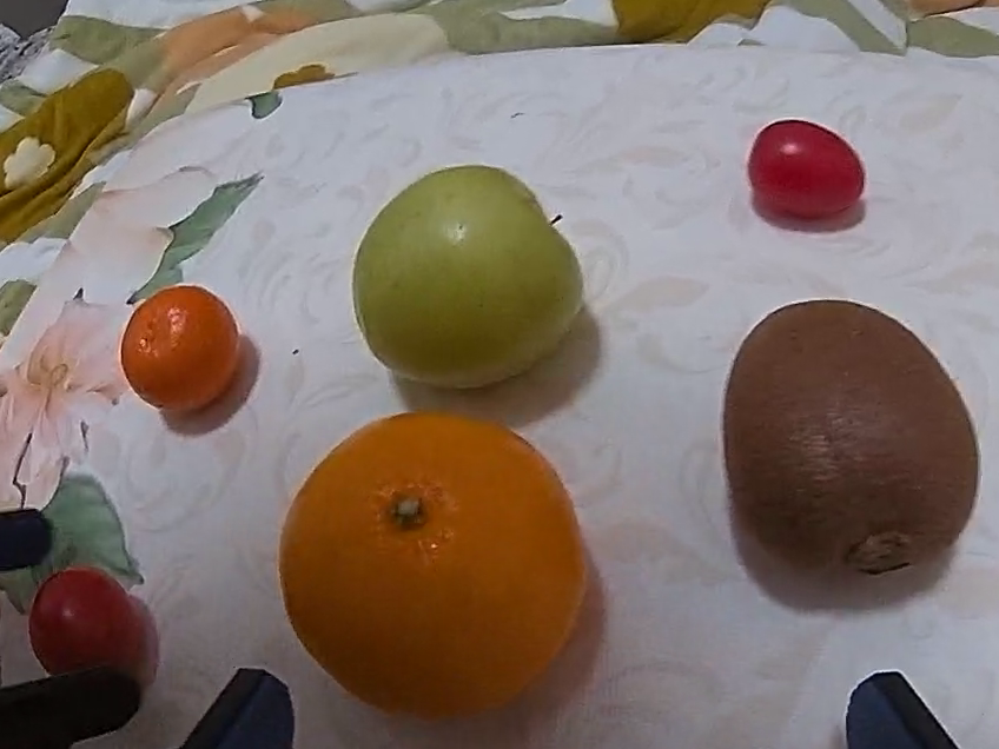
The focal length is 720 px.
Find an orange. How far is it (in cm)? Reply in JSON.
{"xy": [435, 570], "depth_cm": 11.3}
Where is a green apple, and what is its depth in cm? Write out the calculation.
Position in the image: (468, 287)
Endpoints: (369, 347), (549, 219)
Span in the image = √((549 - 369)² + (347 - 219)²) = 221 px
Physical span ≈ 5.0 cm
Distance from the camera = focal length · physical span / span in the image = 720 · 5.0 / 221 = 16.3 cm
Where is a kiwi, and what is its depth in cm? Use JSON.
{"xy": [847, 437], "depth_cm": 12.1}
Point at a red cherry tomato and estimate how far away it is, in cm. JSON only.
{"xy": [801, 171], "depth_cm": 18.2}
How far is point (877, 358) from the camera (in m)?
0.127
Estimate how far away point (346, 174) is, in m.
0.242
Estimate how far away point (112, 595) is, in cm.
15.5
